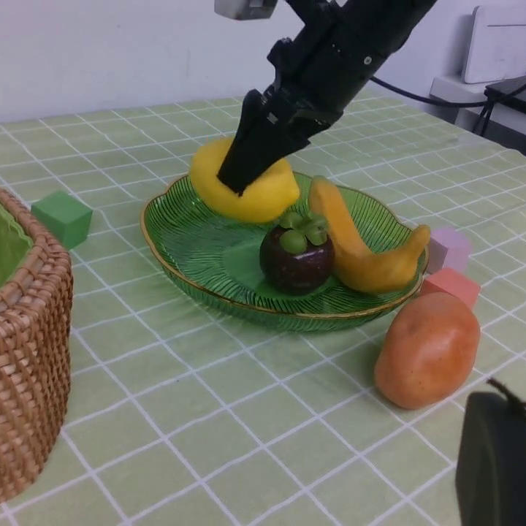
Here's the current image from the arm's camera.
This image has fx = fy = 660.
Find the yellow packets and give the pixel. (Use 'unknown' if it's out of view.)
unknown
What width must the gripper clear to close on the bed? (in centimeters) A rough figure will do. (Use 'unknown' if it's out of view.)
unknown
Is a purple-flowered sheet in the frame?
no
Is the potato's width under 3.3 cm? (Use 'unknown' if it's out of view.)
no
